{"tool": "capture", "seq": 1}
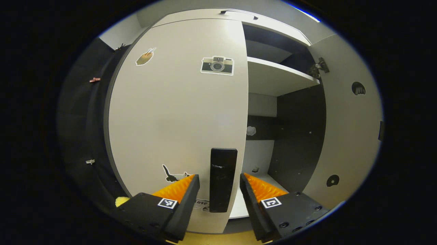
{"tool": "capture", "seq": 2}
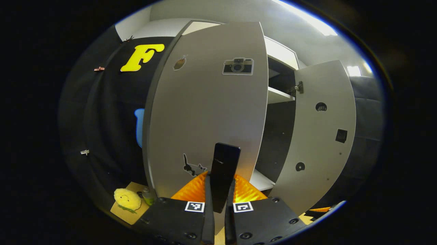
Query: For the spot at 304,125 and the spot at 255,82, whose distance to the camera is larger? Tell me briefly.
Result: The spot at 304,125, I'd say.
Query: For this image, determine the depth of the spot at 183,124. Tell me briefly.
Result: Looks like 164 millimeters.
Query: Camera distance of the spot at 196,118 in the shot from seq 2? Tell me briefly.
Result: 159 millimeters, roughly.
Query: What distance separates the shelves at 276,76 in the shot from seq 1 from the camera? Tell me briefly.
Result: It's roughly 229 millimeters from the lens.
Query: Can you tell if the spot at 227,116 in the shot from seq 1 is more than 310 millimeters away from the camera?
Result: no
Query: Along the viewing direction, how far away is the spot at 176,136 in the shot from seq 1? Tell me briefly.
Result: Estimated at 142 millimeters.
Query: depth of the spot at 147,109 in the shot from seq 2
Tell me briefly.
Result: 186 millimeters.
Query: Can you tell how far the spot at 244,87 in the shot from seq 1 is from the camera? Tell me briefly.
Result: Its depth is about 147 millimeters.
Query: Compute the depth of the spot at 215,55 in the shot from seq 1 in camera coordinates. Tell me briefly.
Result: It's roughly 141 millimeters from the lens.
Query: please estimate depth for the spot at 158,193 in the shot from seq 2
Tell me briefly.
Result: 178 millimeters from the camera.
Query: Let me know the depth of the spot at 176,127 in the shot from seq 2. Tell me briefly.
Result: 167 millimeters, roughly.
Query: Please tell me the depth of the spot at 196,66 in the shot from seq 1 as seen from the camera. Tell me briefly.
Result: Estimated at 140 millimeters.
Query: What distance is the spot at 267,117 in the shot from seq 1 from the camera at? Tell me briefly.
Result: Around 442 millimeters.
